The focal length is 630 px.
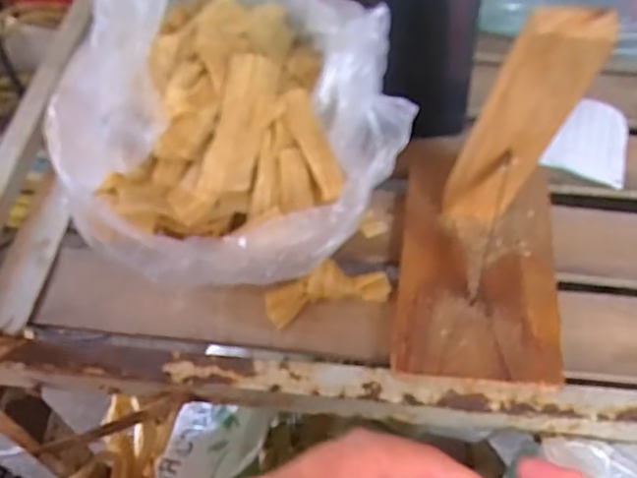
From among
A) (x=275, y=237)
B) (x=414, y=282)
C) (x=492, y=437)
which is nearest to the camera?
(x=275, y=237)

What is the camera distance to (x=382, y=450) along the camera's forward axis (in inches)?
7.52

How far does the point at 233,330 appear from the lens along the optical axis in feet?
1.301

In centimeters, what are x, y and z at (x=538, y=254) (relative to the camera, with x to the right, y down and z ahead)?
(14.7, 1.0, 42.1)

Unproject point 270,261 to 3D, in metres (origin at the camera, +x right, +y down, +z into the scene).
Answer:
(-0.029, 0.013, 0.378)

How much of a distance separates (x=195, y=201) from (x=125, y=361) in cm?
10.7

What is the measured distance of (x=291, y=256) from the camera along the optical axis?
383 mm

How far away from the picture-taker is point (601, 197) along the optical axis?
0.473 meters

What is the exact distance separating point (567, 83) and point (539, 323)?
154 millimetres

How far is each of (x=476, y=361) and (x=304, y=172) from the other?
0.160m

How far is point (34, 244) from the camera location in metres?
0.425

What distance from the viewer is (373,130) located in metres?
0.418

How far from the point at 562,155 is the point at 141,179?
0.309m

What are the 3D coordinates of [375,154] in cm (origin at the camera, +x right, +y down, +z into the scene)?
(3.7, -5.5, 41.0)

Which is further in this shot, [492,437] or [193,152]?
[492,437]

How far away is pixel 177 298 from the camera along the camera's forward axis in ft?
1.350

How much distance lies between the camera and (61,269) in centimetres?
41.9

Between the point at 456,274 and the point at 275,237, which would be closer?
the point at 275,237

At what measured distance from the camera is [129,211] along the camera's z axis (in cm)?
38.6

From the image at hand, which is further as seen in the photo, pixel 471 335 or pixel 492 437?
pixel 492 437

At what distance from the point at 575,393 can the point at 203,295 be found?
24.1 centimetres

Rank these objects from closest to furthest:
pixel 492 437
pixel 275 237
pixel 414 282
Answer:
pixel 275 237 < pixel 414 282 < pixel 492 437

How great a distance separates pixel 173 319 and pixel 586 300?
27.3 centimetres
